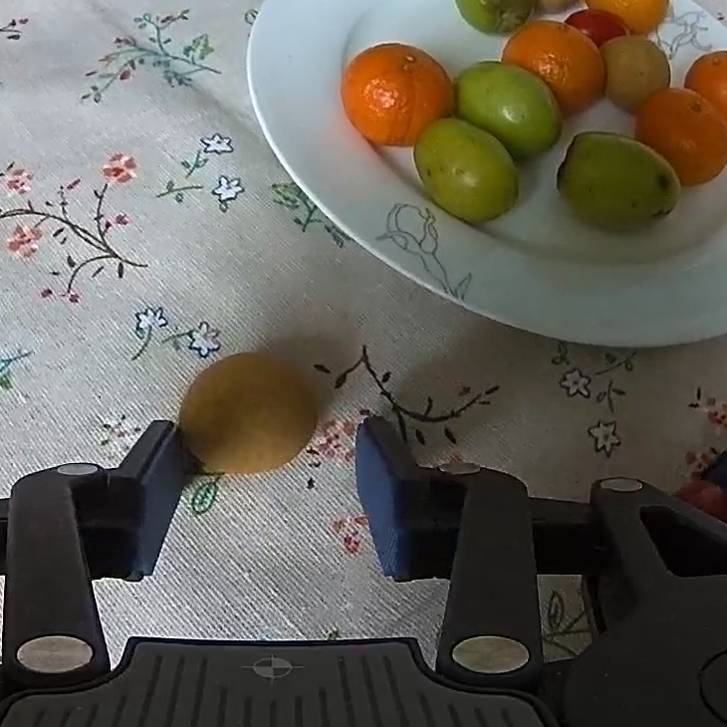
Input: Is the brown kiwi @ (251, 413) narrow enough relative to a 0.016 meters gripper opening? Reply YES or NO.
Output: NO
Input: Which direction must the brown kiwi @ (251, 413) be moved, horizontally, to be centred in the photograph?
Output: right
